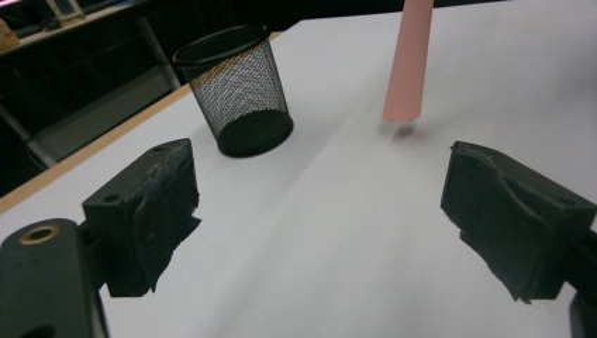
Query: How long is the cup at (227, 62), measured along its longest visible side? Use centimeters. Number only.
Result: 12.8
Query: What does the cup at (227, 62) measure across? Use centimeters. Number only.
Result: 7.6
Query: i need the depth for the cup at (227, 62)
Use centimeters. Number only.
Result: 24.4
